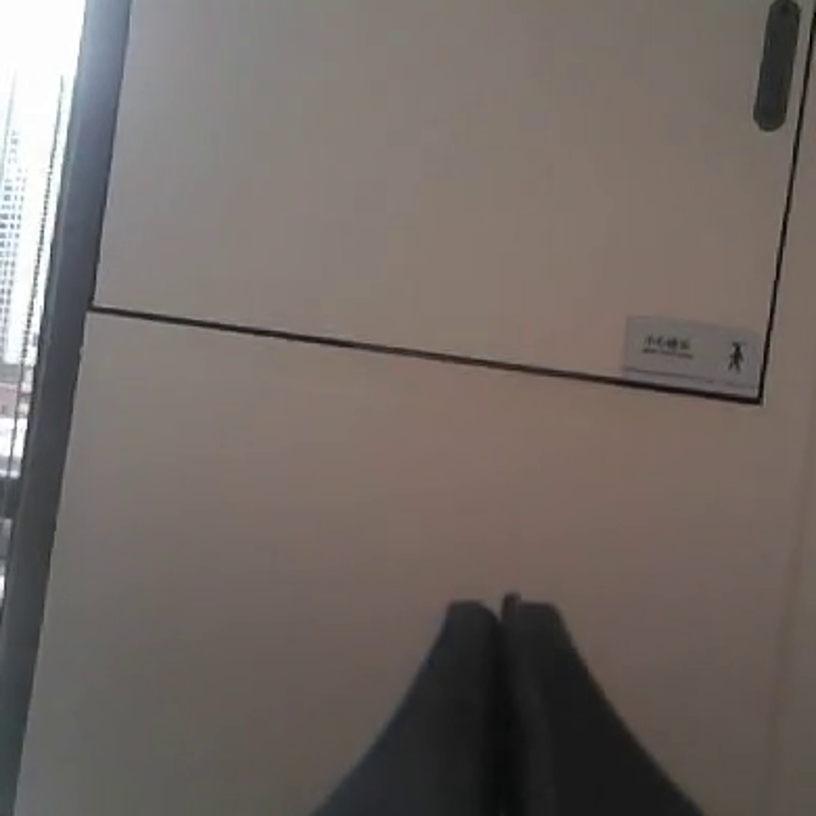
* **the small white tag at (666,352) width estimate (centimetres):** 6.6
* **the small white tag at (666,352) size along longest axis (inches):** 5.4
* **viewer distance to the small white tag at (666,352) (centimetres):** 104.7
